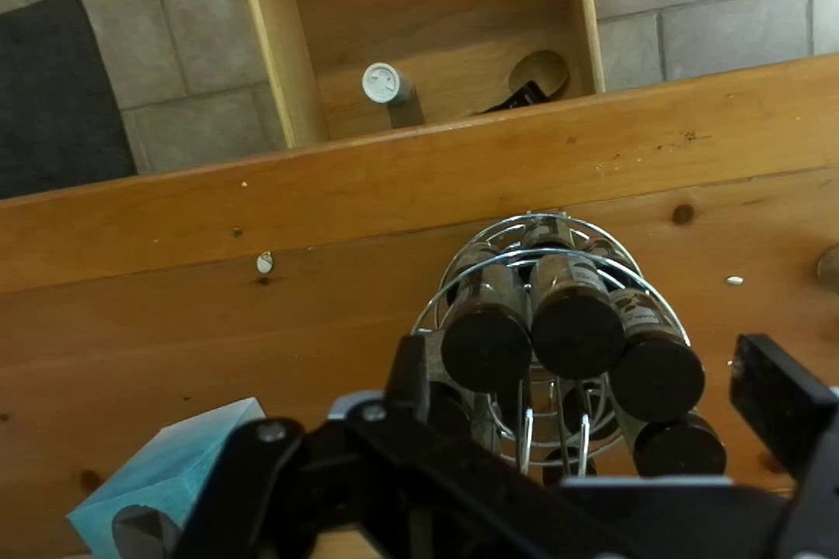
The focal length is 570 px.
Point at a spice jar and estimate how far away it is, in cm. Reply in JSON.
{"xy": [656, 371], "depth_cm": 26.6}
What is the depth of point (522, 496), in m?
0.086
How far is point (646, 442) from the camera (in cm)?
28.1
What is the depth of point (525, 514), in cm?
8.1
